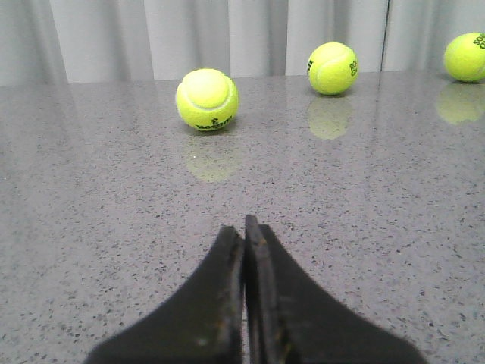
The ball at pixel <206, 98> has a width of 6.6 cm.
